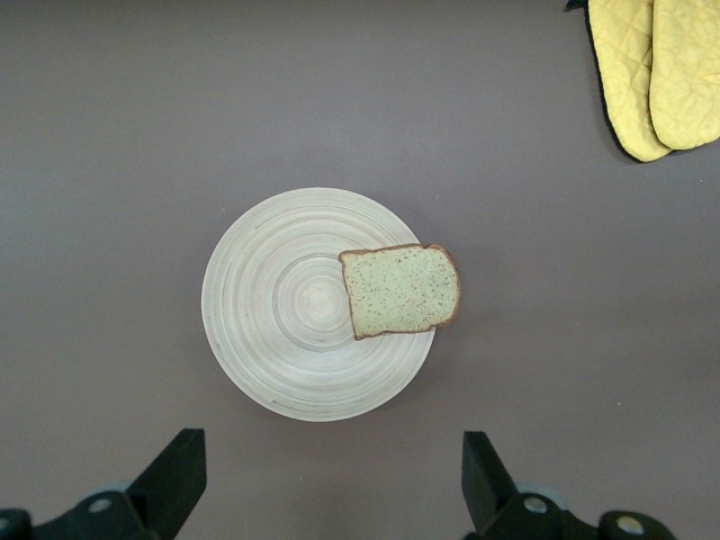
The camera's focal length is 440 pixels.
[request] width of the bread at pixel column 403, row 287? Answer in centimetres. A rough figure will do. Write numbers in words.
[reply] Fourteen centimetres.
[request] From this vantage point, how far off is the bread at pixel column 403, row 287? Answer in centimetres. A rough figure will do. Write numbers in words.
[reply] Fifty-three centimetres.
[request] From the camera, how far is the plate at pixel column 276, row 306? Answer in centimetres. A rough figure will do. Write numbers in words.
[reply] Fifty-eight centimetres.
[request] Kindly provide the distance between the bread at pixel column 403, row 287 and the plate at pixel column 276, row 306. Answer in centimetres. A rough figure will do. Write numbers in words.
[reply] Seventeen centimetres.
